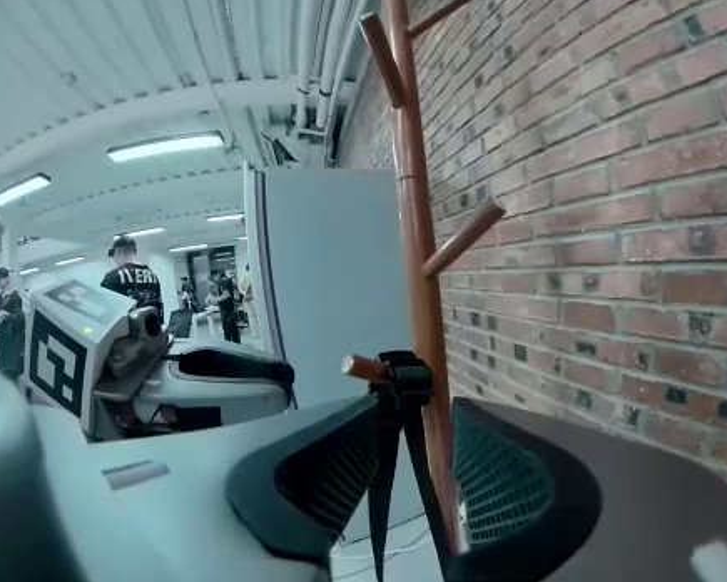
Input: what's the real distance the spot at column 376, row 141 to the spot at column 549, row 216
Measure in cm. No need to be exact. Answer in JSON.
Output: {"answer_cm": 121}
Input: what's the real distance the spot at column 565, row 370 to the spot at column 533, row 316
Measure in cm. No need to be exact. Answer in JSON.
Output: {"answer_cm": 13}
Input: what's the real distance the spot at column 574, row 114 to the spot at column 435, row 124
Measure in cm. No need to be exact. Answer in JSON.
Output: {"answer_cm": 52}
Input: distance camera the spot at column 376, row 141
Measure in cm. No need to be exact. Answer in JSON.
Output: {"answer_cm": 132}
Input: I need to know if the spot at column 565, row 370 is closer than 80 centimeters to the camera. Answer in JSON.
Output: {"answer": true}
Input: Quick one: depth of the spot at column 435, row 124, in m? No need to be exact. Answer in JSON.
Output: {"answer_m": 0.72}
